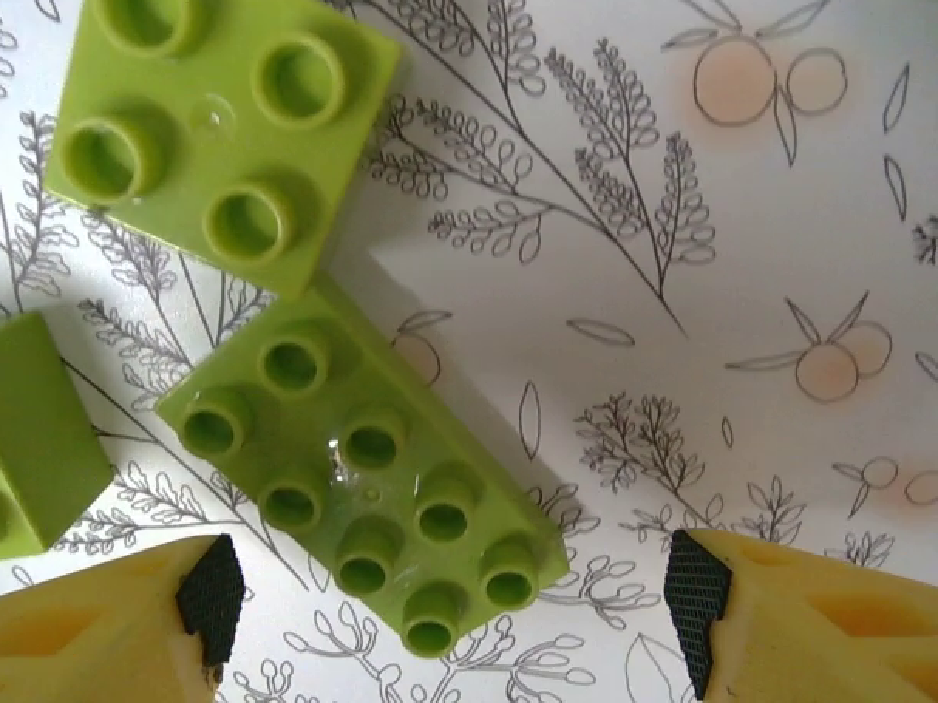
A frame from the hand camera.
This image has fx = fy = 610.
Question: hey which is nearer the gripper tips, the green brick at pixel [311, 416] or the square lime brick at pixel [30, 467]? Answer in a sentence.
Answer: The answer is the green brick.

